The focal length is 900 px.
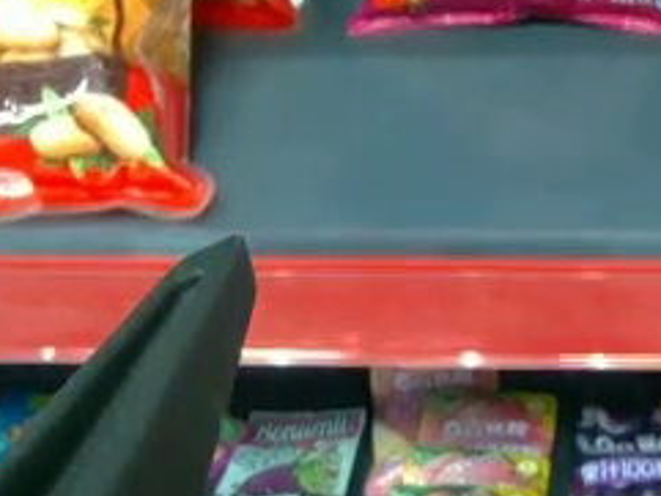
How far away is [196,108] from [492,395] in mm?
435

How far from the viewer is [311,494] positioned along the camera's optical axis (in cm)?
72.7

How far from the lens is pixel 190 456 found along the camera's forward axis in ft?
0.35

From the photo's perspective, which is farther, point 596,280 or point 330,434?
point 330,434

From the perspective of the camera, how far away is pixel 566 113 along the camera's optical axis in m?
0.37

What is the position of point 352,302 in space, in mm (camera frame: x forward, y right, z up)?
(317, 8, -19)

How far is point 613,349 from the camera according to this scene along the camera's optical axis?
0.969ft

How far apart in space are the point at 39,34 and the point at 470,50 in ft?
0.59

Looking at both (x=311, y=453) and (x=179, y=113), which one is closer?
(x=179, y=113)

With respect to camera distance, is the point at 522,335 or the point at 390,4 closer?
the point at 522,335

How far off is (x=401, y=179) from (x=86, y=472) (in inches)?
10.42

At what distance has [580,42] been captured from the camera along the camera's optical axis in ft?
1.37

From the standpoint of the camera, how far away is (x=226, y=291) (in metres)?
0.12

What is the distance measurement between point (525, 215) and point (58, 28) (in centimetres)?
18.2

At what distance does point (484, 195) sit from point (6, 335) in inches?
7.24

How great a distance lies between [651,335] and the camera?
290 millimetres

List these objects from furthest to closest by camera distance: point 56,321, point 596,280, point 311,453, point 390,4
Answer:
point 311,453 > point 390,4 > point 56,321 > point 596,280

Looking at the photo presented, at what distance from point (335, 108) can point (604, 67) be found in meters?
0.12

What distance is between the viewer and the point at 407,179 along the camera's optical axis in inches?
13.64

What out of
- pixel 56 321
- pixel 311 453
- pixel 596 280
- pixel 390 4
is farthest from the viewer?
pixel 311 453

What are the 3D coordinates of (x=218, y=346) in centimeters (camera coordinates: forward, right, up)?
(11.8, -1.4, -1.3)

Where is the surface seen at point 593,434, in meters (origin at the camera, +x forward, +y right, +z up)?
(0.707, 0.214, -0.154)

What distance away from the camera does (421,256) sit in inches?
12.18
